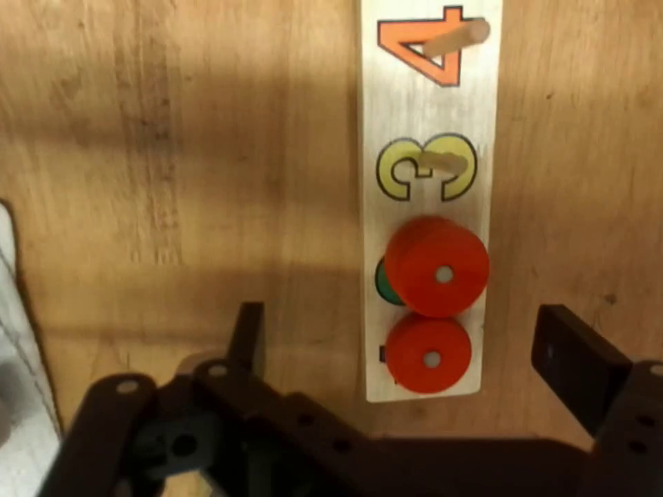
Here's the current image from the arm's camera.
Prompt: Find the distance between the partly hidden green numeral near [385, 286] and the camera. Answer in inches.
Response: Roughly 8.5 in from the viewpoint.

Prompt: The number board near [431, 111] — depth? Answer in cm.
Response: It's 20.0 cm away.

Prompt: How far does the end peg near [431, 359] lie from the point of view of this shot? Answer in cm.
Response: About 21.4 cm.

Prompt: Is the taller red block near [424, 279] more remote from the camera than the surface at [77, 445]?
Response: yes

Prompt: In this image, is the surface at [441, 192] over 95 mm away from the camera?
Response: yes

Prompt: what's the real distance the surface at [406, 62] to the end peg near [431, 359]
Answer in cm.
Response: Looks like 11.9 cm.

